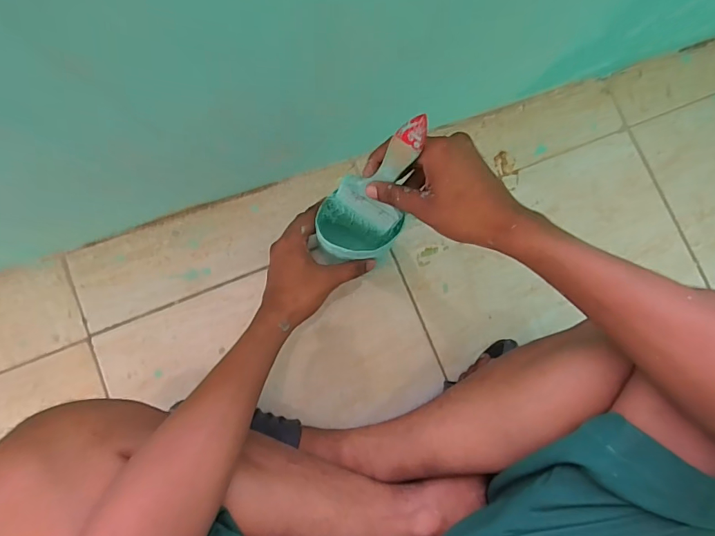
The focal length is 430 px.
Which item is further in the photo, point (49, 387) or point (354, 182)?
point (49, 387)

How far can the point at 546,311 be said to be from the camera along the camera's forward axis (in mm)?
565

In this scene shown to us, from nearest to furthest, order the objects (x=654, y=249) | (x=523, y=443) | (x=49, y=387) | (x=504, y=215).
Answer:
(x=504, y=215)
(x=523, y=443)
(x=49, y=387)
(x=654, y=249)

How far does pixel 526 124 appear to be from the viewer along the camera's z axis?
0.623 metres

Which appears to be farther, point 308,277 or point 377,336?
point 377,336

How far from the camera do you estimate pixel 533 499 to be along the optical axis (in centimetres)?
37.4

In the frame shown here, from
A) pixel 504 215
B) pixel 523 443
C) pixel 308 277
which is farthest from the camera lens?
pixel 308 277

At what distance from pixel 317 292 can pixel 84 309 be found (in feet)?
1.036

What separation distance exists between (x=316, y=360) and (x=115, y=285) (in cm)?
27.1

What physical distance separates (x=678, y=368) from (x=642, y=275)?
0.068m

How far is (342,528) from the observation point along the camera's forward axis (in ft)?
1.367

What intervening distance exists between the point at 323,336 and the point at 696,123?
0.623 meters

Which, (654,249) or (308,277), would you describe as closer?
(308,277)

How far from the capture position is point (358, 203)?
1.439 feet

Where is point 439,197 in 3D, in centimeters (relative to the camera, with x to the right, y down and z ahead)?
(6.8, -5.8, 35.9)

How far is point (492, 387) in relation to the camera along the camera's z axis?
430mm

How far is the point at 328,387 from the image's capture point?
560mm

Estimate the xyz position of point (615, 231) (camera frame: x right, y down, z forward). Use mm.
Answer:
(367, -52, 618)

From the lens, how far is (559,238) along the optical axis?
343 millimetres

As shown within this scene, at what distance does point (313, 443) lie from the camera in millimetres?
487

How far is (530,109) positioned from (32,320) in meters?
0.719

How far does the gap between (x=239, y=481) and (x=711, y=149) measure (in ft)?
2.454

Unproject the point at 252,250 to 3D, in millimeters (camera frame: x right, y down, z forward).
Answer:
(-138, -23, 573)
